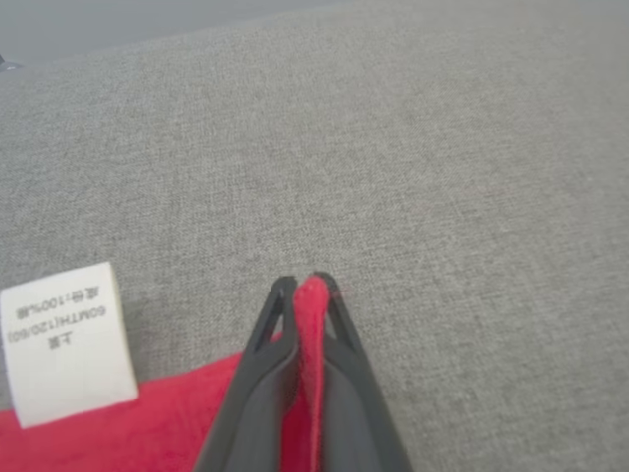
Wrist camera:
### What's the grasp width for the care label at <66, 343> in centimetres?
2.5 centimeters.

